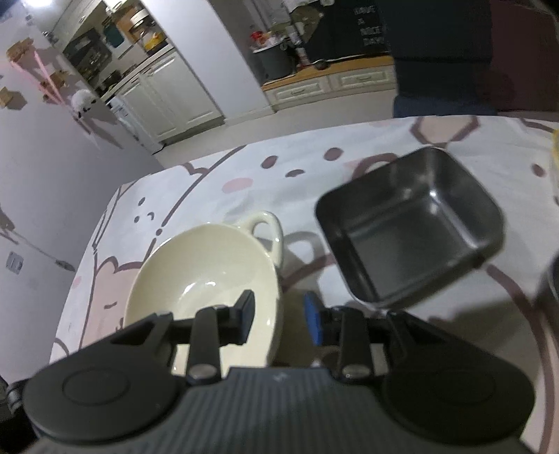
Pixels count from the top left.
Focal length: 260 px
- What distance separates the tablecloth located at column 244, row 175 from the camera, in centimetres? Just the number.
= 35.1
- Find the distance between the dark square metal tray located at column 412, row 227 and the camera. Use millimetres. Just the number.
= 215
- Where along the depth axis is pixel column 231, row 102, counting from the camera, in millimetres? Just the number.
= 1893
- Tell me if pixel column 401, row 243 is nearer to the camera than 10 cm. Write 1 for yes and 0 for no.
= 0
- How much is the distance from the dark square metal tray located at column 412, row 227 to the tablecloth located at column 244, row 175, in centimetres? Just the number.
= 23.1
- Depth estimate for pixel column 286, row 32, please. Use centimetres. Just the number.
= 148.9
